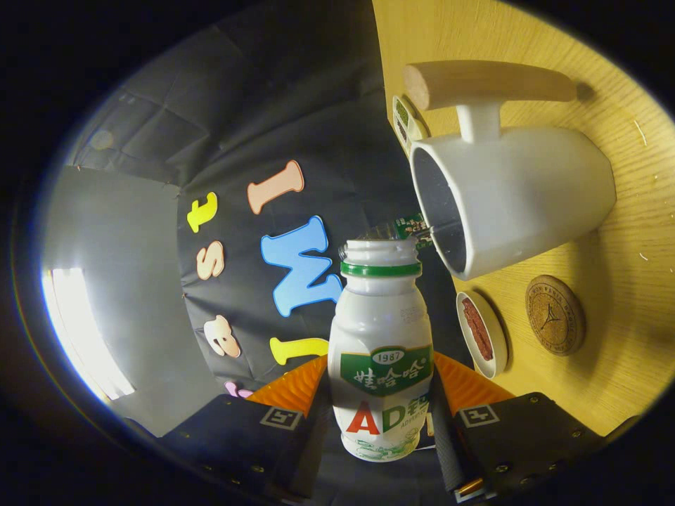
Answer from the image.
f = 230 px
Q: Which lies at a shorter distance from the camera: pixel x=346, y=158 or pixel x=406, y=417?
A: pixel x=406, y=417
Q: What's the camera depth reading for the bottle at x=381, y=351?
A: 90 mm
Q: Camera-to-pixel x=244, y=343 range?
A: 929 mm
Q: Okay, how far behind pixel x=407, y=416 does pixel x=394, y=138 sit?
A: 713 mm
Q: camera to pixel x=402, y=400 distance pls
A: 90 mm
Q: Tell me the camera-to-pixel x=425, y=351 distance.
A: 96 mm
